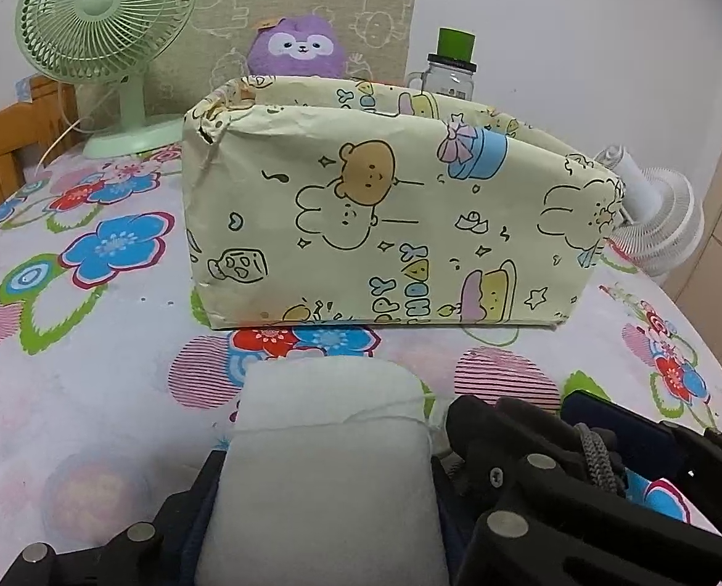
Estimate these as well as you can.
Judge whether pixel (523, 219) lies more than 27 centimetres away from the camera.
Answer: No.
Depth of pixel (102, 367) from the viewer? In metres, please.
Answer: Approximately 0.136 metres.
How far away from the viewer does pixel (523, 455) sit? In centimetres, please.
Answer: Approximately 8.0 centimetres.
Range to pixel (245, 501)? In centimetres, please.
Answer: Approximately 7.8 centimetres.
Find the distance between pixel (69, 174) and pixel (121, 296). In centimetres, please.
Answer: Approximately 30.8 centimetres.
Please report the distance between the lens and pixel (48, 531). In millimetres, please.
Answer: Approximately 75 millimetres.
